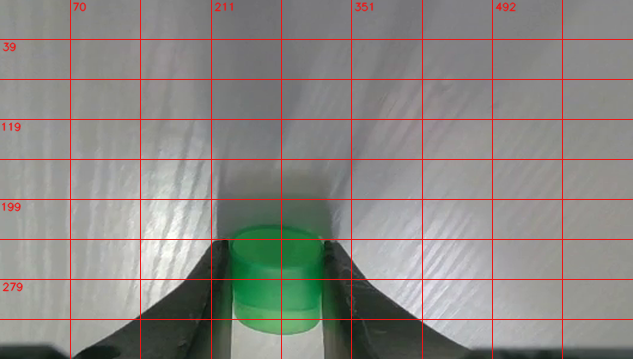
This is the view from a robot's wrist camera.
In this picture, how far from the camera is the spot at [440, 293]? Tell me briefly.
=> Around 17.4 centimetres.
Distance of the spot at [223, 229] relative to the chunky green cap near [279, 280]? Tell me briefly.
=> They're about 2.8 centimetres apart.
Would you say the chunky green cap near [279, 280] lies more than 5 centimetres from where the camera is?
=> Yes
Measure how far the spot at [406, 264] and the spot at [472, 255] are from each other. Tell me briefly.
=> About 2.0 centimetres apart.
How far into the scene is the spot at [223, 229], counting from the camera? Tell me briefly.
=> Depth: 14.7 centimetres.
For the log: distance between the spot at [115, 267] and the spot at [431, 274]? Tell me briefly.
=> Just about 10.0 centimetres.
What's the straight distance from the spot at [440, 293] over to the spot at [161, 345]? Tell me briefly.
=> 11.9 centimetres or so.
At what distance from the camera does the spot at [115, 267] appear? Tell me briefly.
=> Looks like 15.6 centimetres.
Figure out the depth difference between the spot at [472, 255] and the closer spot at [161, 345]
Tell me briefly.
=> Just about 8.7 centimetres.
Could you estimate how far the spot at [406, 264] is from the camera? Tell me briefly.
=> 16.3 centimetres or so.
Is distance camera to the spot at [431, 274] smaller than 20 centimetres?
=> Yes
